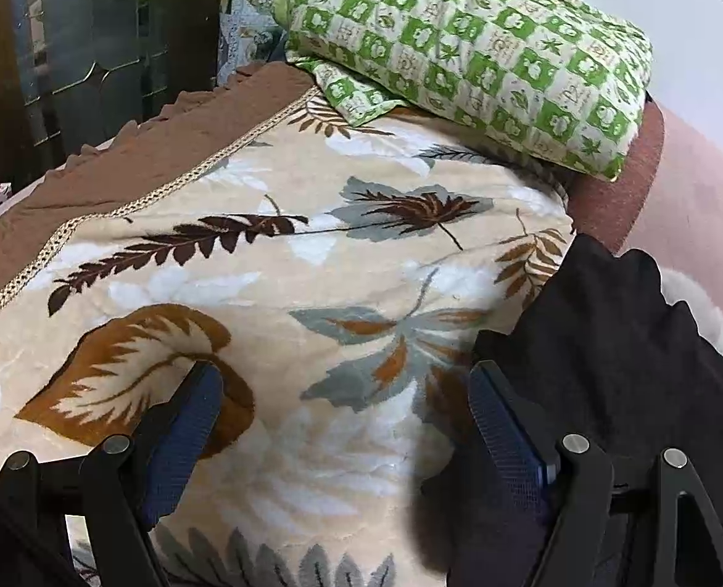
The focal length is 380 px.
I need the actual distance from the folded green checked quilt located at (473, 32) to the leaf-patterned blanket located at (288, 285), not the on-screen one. 33.9 centimetres
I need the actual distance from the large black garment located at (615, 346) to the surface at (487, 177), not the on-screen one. 29.5 centimetres
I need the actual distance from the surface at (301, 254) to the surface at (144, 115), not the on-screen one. 69.7 centimetres
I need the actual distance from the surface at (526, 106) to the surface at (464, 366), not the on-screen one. 28.4 centimetres
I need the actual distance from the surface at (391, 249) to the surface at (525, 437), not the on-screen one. 26.6 centimetres
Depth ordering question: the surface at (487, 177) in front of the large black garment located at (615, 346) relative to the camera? no
